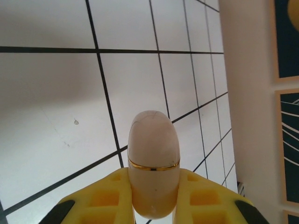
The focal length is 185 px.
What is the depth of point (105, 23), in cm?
18.0
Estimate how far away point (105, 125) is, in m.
0.177
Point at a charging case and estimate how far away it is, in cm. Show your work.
Position in the image: (153, 160)
Opposite edges: (128, 164), (179, 164)
Apparent span = 179 - 128 = 51 px
Physical span ≈ 2.0 cm
Depth = focal length · physical span / apparent span = 185 · 2.0 / 51 = 7.3 cm
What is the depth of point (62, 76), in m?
0.145
